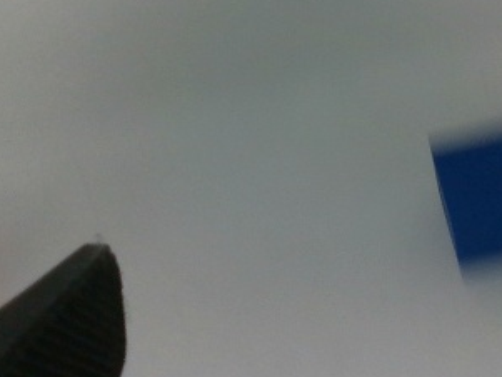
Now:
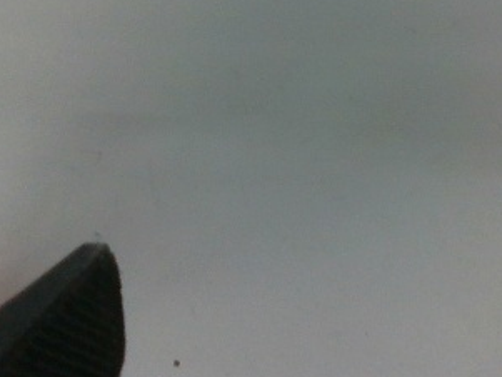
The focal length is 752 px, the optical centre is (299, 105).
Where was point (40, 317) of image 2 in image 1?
on the gripper
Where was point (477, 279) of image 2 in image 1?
[387, 152]
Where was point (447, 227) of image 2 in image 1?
[352, 116]
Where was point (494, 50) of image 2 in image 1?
out of view
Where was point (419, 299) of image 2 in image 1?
[337, 185]
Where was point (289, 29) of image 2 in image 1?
out of view
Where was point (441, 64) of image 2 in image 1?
out of view
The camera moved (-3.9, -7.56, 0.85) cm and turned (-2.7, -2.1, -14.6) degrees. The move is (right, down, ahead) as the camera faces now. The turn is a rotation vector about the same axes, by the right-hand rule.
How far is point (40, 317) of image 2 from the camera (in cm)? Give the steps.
Same point in image 1: it moves with the camera, so can't triangulate
Depth by eye: about 9.1 cm
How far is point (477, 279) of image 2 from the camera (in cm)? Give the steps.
Same point in image 1: (387, 152)
Lens distortion: small
Without the rotation = (387, 152) rotated by (2.7, 2.1, 14.6) degrees = (404, 141)
Parallax in y = 141 - 279 = -138 px
Pixels from centre = 141 - 105 = 36 px
Depth = (focal length * move down - pixels from centre * move ahead) / parallax = (752 * (-7.56) - 36 * 0.85) / (-138) = (-5685.12 - 30.6) / (-138) = -5715.72 / (-138) = 41.4 cm
